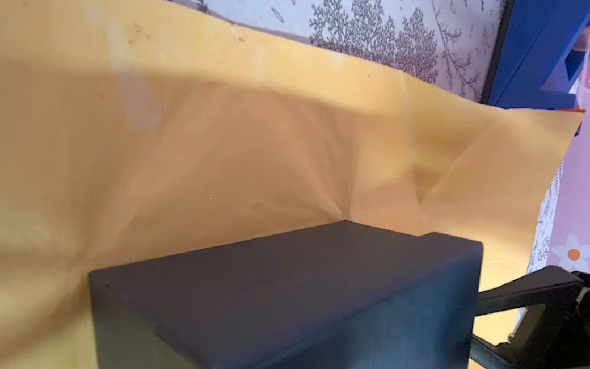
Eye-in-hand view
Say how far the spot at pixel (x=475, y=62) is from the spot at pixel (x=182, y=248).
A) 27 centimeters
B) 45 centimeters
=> A
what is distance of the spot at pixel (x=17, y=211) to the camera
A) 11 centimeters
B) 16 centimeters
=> A
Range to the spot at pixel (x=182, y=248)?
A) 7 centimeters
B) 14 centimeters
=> B
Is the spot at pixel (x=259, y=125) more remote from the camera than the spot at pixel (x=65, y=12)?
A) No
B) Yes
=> B
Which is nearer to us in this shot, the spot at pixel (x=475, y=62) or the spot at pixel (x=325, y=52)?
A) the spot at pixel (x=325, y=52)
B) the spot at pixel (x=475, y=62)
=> A
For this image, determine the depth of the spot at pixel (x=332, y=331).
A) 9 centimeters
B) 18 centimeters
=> A
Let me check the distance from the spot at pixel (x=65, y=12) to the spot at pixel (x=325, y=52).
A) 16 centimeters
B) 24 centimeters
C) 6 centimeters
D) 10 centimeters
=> D
